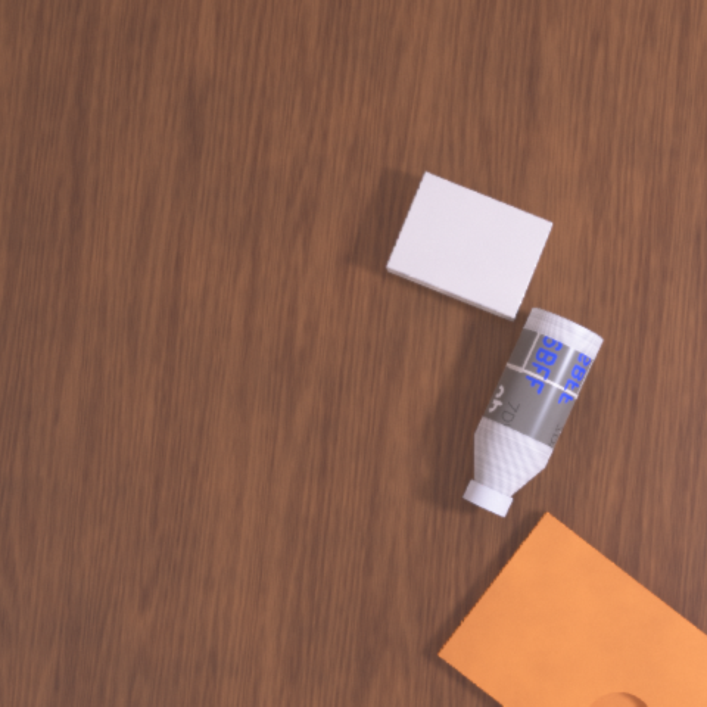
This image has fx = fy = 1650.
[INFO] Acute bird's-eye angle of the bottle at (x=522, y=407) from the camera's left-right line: 65°
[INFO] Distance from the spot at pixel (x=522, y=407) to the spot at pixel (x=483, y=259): 10 cm
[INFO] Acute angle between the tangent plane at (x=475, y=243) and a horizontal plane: 0°
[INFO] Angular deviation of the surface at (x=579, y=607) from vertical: 90°
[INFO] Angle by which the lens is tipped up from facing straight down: 6°
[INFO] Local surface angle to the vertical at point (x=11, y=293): 90°
